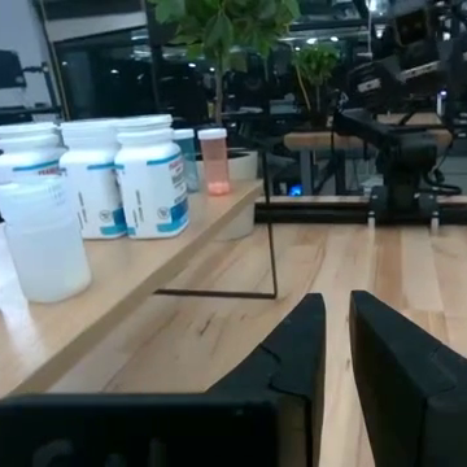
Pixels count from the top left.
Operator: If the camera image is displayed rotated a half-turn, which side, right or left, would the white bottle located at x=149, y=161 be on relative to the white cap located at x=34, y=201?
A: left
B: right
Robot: A
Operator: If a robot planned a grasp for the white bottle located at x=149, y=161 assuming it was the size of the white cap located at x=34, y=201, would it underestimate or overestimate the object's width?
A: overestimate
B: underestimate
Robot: B
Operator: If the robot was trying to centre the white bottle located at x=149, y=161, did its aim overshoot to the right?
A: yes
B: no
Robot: A
